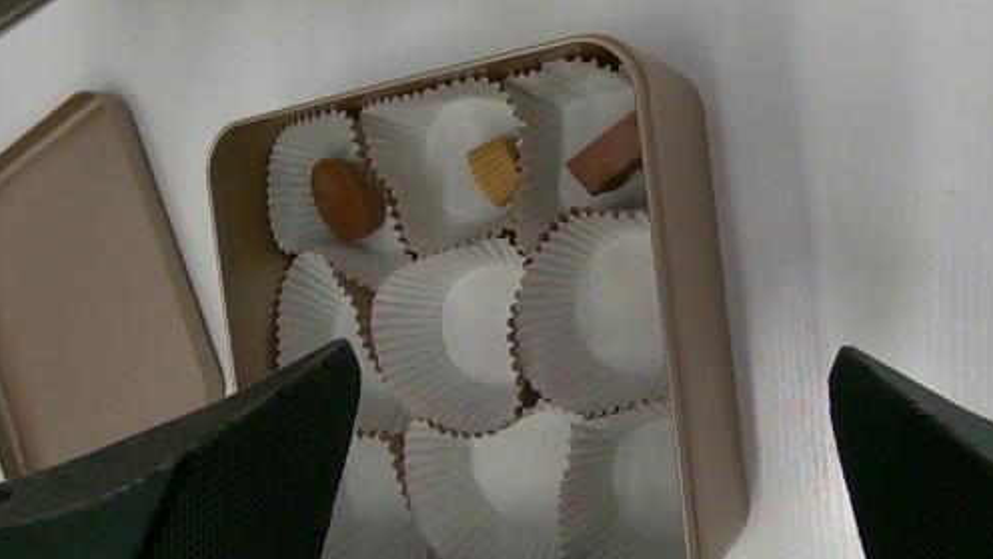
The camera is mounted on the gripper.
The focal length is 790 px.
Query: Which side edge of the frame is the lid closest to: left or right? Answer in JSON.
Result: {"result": "left"}
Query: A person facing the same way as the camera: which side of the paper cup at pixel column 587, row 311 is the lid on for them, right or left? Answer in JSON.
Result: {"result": "left"}
